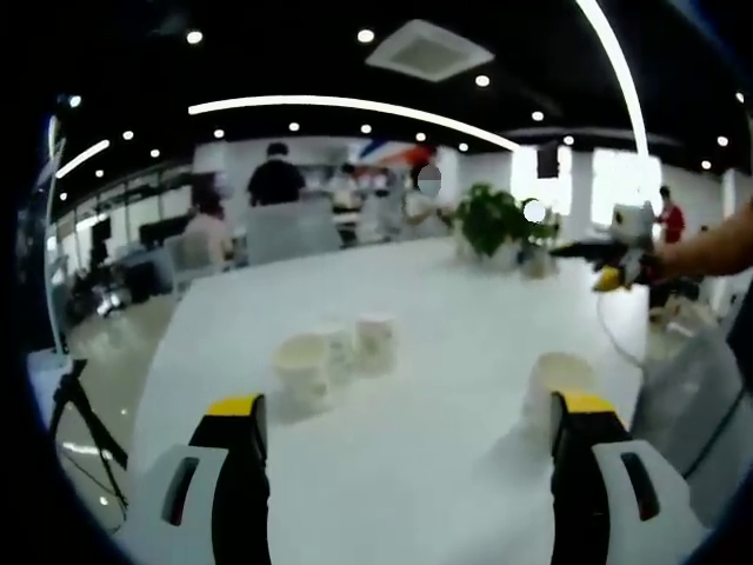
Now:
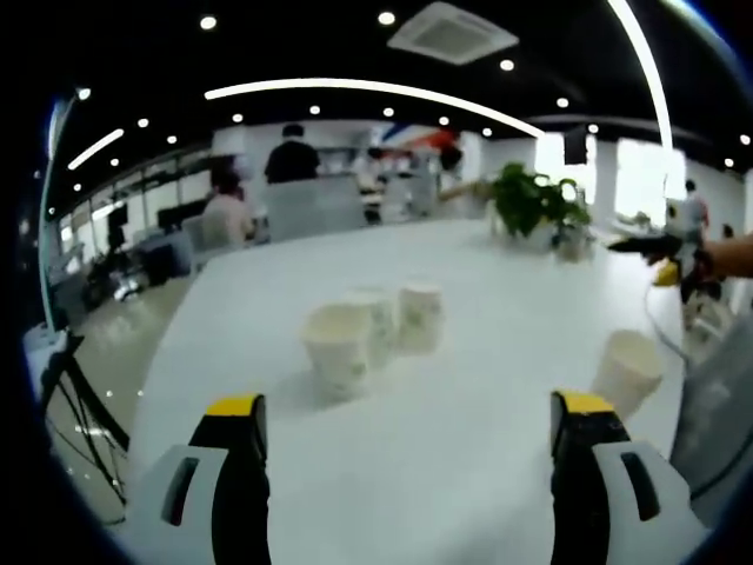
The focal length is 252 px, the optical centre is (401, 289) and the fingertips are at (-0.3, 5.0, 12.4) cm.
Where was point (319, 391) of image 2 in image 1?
[289, 408]
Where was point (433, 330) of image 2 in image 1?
[388, 354]
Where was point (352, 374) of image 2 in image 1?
[315, 395]
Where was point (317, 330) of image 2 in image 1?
[286, 357]
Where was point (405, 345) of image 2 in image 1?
[365, 367]
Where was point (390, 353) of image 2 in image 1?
[351, 375]
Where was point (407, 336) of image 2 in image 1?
[366, 359]
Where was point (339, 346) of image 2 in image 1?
[303, 371]
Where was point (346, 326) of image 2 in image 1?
[310, 353]
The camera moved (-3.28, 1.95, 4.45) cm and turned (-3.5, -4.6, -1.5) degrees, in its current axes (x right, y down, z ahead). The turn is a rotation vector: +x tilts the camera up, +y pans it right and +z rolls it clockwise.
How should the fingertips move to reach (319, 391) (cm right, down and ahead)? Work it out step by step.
Same point in image 1: (289, 408)
Lens distortion: too large to triangulate
Depth ≈ 25.3 cm
Right of the camera ≈ -9.2 cm
Down from the camera ≈ 11.3 cm
From the fingertips = (right, down, depth) - fingertips = (-9.2, 11.3, 25.3) - (-0.3, 5.0, 12.4) = (-8.9, 6.3, 12.9) cm
Between the fingers? no
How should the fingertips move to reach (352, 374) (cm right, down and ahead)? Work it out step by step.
Same point in image 1: (315, 395)
Lens distortion: too large to triangulate
Depth ≈ 23.3 cm
Right of the camera ≈ -4.8 cm
Down from the camera ≈ 8.4 cm
From the fingertips = (right, down, depth) - fingertips = (-4.8, 8.4, 23.3) - (-0.3, 5.0, 12.4) = (-4.5, 3.4, 10.9) cm
Between the fingers? no
